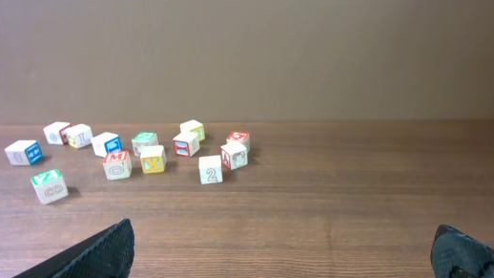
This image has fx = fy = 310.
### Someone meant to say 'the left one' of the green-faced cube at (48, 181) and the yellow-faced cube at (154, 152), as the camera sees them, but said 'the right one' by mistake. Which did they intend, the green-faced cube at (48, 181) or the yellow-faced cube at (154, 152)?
The green-faced cube

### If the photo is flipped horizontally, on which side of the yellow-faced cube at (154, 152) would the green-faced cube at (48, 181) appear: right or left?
Right

